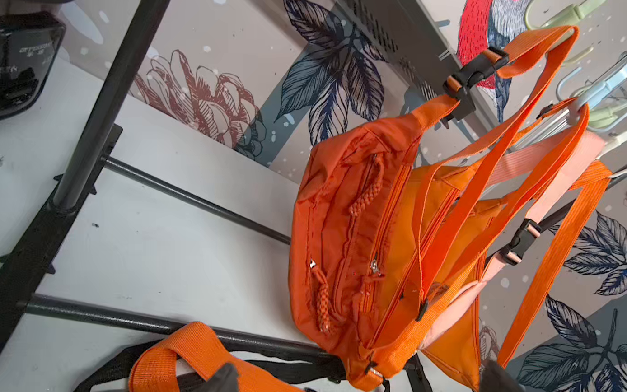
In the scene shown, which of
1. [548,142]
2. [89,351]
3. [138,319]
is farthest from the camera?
[548,142]

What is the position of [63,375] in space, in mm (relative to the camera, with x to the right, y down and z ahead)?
(-198, 137, 275)

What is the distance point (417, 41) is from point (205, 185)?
0.391 meters

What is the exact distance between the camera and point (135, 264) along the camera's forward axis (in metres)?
0.371

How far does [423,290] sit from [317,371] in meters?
0.197

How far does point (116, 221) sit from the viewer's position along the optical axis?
1.282 ft

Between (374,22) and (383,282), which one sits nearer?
(383,282)

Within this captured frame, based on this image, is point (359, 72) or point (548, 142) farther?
point (359, 72)

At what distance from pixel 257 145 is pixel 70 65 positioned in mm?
310

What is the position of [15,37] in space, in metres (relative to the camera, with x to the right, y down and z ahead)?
(-0.237, -0.120, 0.287)

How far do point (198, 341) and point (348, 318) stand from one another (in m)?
0.174

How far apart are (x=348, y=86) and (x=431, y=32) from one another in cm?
19.0

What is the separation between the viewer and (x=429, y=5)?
0.566m

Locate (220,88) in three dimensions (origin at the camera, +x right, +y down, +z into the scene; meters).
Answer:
(-0.167, -0.188, 0.606)

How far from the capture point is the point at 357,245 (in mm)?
370

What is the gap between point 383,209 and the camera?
34.7 cm

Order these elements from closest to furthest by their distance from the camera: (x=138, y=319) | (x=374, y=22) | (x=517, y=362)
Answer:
1. (x=138, y=319)
2. (x=374, y=22)
3. (x=517, y=362)

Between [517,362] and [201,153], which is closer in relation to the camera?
[201,153]

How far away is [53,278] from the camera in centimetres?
31.6

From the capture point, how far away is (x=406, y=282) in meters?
0.336

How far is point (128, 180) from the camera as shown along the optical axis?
43.6 cm

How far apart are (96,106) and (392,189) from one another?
0.914ft

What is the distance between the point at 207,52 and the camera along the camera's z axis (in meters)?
0.564
